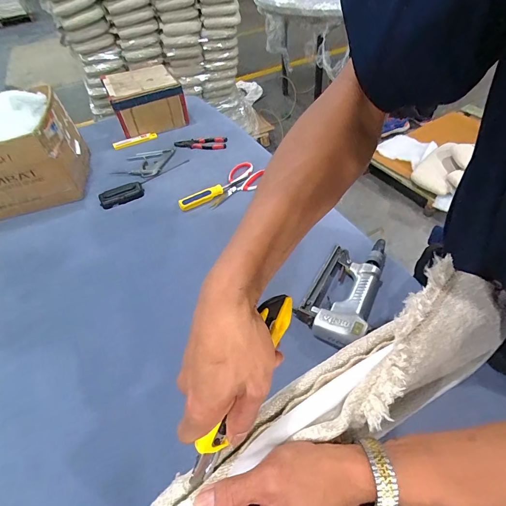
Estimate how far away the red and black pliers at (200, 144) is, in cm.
96.4
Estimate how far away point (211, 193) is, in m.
0.788
